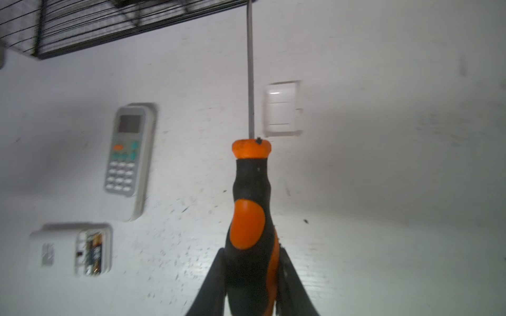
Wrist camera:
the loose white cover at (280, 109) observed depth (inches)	7.7
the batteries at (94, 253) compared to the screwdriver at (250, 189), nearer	screwdriver
